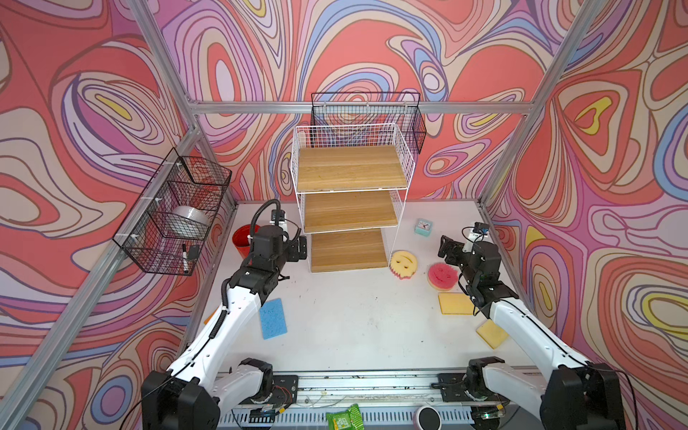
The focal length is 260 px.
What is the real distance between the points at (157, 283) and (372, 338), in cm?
67.5
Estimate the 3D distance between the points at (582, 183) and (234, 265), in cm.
116.2
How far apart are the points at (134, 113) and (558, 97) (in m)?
1.270
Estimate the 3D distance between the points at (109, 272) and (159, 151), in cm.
38.1
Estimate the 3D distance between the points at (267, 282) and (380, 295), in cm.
49.6
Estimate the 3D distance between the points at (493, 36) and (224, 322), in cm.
105.3
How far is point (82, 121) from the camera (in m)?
0.559
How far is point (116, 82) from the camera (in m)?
0.648
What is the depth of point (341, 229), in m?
0.829
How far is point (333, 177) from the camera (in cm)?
72.0
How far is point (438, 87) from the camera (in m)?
0.912
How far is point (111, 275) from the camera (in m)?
0.583
